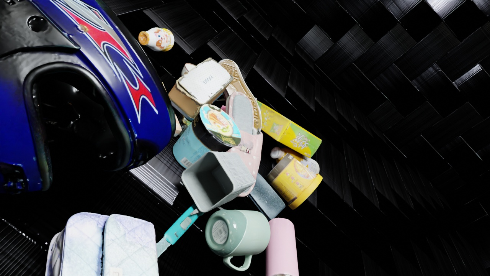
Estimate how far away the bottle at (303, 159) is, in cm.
108.9
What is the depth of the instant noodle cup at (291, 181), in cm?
95.0
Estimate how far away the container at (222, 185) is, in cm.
69.8
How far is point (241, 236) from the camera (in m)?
0.62
